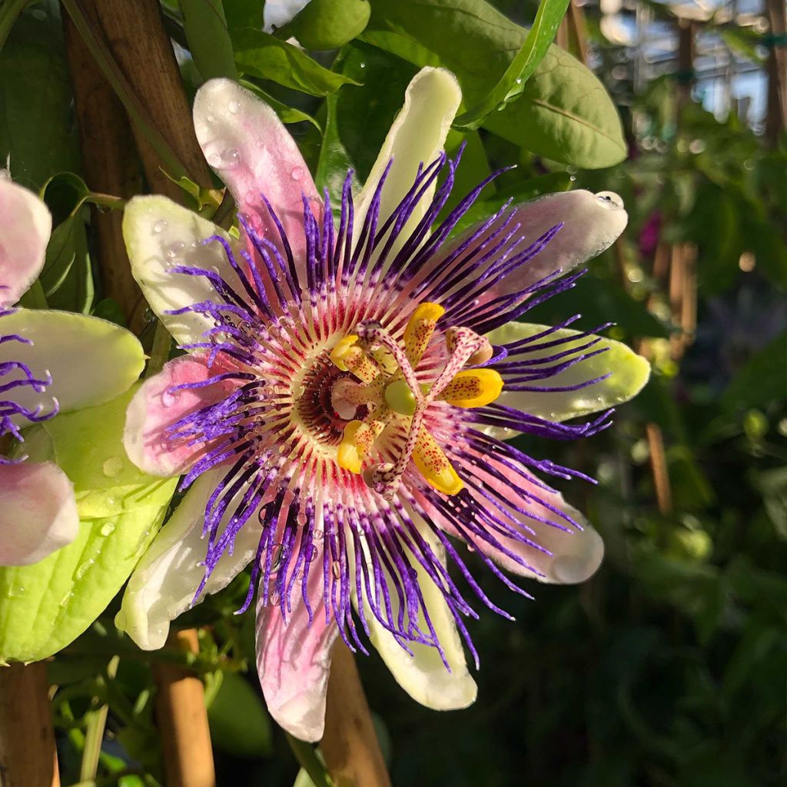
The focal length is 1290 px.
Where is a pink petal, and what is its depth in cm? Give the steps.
Location: (533, 223)
Endpoints: (401, 293), (623, 210)
Size in pixels = sqrt((623 - 401)^2 + (293 - 210)^2) = 237 px
Real size: about 3.7 cm
Distance = focal length * real size / size in pixels = 1290 * 3.7 / 237 = 20.1 cm
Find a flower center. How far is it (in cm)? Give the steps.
Location: (405, 396)
Endpoints: (366, 483), (443, 309)
Size in pixels = sqrt((443 - 366)^2 + (483 - 309)^2) = 190 px
Real size: about 2.9 cm
Distance = focal length * real size / size in pixels = 1290 * 2.9 / 190 = 19.7 cm
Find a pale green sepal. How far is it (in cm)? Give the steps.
Location: (425, 657)
Endpoints: (409, 513), (440, 709)
Size in pixels = sqrt((440 - 409)^2 + (709 - 513)^2) = 198 px
Real size: about 3.2 cm
Distance = focal length * real size / size in pixels = 1290 * 3.2 / 198 = 20.8 cm
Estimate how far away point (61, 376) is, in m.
0.16
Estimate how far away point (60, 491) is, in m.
0.16
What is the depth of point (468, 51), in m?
0.20
